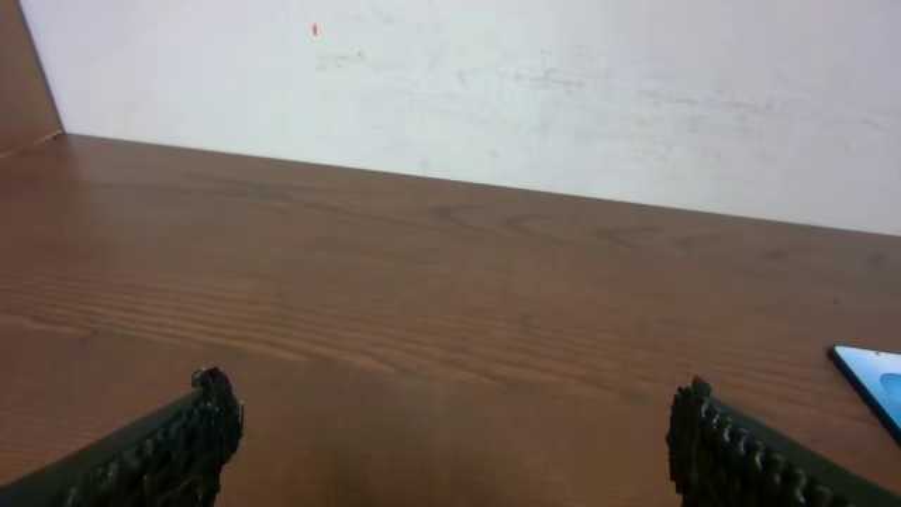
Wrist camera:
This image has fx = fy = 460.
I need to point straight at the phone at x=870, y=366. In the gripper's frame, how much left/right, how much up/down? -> right: 33.8 cm; down: 17.1 cm
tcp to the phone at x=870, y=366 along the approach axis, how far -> about 22.0 cm
